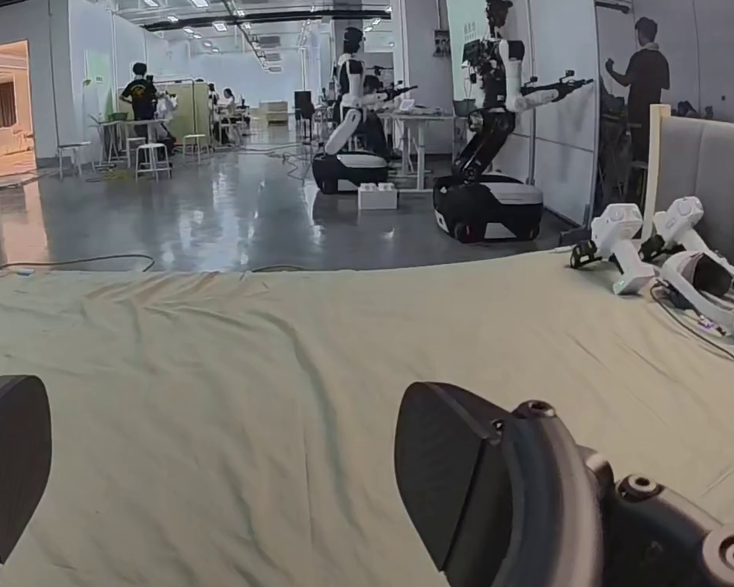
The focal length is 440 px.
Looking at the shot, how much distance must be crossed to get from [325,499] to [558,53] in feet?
10.75

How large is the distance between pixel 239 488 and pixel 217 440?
0.08m

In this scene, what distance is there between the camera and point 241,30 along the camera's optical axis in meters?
5.83

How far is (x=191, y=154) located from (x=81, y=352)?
6.14m

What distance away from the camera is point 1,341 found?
1.927 ft

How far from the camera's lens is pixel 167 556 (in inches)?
13.25

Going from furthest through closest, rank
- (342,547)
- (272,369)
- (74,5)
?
1. (74,5)
2. (272,369)
3. (342,547)

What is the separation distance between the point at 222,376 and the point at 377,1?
24.430 feet

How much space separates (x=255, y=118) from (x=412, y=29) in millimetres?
2770

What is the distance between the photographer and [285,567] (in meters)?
0.35

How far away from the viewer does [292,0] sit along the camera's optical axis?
6.26m

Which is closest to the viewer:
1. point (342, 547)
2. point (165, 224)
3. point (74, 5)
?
point (342, 547)

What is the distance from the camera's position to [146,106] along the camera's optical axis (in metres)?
5.35

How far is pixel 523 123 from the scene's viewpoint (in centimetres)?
353.4

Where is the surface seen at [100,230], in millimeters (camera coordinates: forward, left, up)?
(2840, 1971, 415)

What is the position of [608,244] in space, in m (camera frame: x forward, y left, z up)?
(0.969, -0.578, 0.081)

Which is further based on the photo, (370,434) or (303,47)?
(303,47)

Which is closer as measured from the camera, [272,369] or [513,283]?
[272,369]

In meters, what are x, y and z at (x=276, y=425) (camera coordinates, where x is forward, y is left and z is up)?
(0.534, 0.103, -0.166)

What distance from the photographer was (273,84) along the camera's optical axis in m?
6.25

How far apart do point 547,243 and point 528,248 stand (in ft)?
0.65

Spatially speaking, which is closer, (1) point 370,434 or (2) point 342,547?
(2) point 342,547

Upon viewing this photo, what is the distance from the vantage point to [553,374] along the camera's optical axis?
0.65 m
